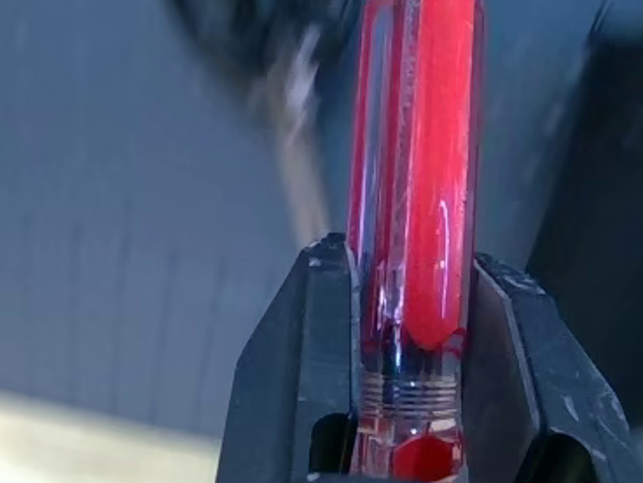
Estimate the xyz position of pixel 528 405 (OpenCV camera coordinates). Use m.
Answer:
(0.025, 0.020, 0.082)

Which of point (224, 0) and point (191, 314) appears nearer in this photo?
point (224, 0)

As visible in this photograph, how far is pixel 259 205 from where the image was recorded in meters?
0.318

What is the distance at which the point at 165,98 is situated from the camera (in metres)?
0.292

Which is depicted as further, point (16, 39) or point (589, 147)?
point (16, 39)

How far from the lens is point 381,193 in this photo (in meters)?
0.109

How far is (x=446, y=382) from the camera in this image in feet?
0.351

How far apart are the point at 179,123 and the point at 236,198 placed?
4.3 cm

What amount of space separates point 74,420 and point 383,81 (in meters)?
0.373

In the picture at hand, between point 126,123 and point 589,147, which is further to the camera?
point 126,123

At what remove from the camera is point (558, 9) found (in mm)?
251

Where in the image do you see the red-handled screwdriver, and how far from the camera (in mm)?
[413,160], 106 mm

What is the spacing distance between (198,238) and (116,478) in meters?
0.158

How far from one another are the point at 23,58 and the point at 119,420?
22.4cm

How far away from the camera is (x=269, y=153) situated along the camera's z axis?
301mm

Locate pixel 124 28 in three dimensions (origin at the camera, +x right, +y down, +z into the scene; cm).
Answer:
(-7.7, -8.4, 27.5)

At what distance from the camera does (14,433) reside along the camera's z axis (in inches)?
16.11

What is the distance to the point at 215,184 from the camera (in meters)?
0.314
